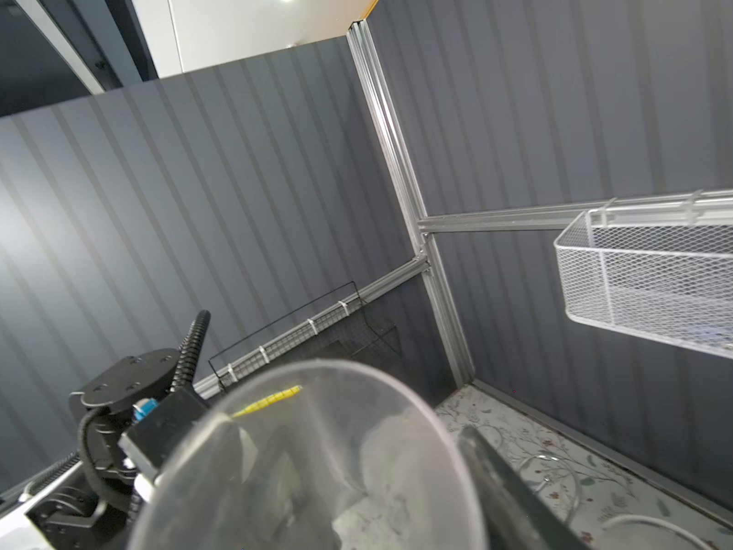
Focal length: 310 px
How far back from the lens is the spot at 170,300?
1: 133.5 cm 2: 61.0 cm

2: 61.0 cm

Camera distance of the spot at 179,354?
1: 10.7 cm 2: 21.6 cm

2: 21.6 cm

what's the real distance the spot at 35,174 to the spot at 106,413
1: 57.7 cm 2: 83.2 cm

1: 57.7 cm

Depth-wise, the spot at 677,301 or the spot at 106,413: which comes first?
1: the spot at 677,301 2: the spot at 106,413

2: the spot at 106,413

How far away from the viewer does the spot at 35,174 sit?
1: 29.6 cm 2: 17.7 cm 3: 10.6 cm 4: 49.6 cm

4: 49.6 cm

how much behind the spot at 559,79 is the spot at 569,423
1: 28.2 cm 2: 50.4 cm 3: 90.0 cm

1: 28.2 cm

